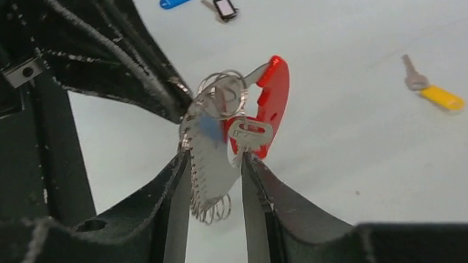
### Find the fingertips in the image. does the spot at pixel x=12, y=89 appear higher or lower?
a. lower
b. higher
b.

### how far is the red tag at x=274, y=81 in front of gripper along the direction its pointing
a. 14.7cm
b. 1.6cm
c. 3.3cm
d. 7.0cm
d.

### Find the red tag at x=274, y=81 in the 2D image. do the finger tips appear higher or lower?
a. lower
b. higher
a.

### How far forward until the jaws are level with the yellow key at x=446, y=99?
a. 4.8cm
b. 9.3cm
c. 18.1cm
c.

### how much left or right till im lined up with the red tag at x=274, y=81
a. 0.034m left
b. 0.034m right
b.

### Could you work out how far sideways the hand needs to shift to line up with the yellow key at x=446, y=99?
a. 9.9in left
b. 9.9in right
b.

